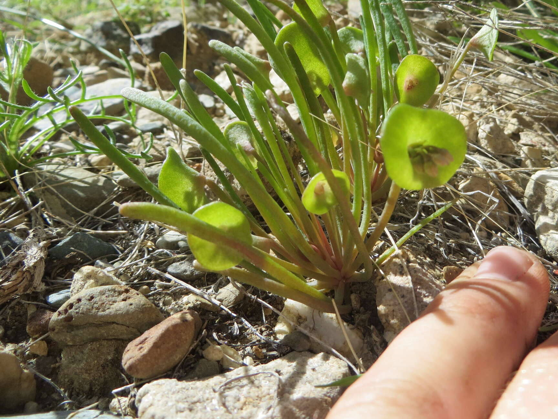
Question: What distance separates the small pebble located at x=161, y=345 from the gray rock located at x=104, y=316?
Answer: Best guess: 0.6 in.

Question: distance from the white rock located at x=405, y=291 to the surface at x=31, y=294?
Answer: My estimate is 3.5 in.

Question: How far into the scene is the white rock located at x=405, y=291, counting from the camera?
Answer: Roughly 6.0 in from the viewpoint.

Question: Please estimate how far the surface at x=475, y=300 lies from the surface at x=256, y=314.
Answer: 2.1 in

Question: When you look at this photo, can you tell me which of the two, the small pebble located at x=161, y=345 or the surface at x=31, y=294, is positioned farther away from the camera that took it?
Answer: I think the surface at x=31, y=294.

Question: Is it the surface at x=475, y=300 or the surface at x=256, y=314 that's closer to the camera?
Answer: Should be the surface at x=475, y=300.

